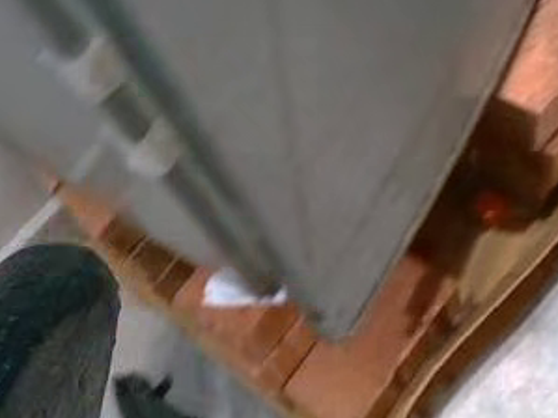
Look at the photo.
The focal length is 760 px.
[request] Does the gap between the lens and the spot at pixel (510,366) exceed 100cm?
[reply] No
[request] What's the distance to the spot at pixel (551,73) from the camera position?
[reply] Its depth is about 74.2cm.
[request] Find the distance between the spot at pixel (56,221) and the camera.
[reply] Depth: 103.2cm.
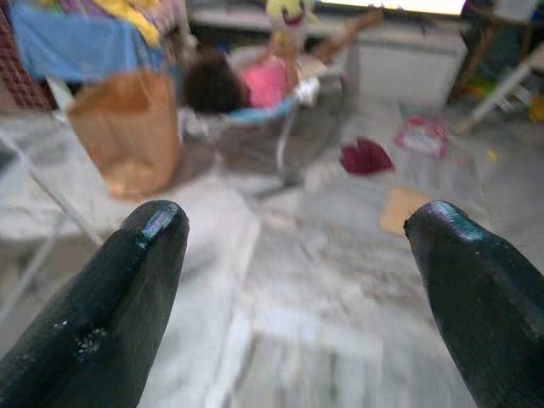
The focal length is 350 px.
[request] Does the gap between the lens and the spot at pixel (139,24) exceed 60cm?
[reply] Yes
[request] What's the distance to the spot at pixel (231,196) from the camera position?
[reply] Its depth is about 114.5cm.
[request] Find the distance between the spot at pixel (42,287) and the camera.
[reply] Depth: 88.6cm.
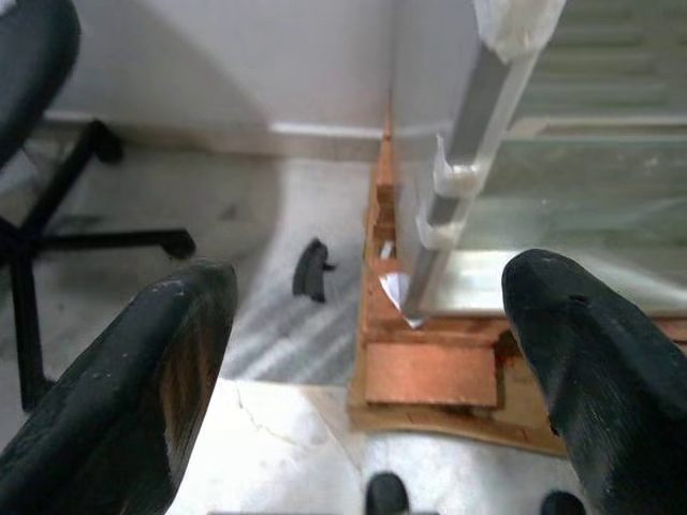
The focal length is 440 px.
[request] Does the gap between the lens and the spot at pixel (613,277) exceed 25cm?
[reply] Yes
[request] What's the distance to the spot at pixel (421,470) from the camera position?
[reply] Its depth is about 67.7cm.
[request] Find the distance between the spot at pixel (234,368) and the camera.
[reply] Depth: 76.4cm.
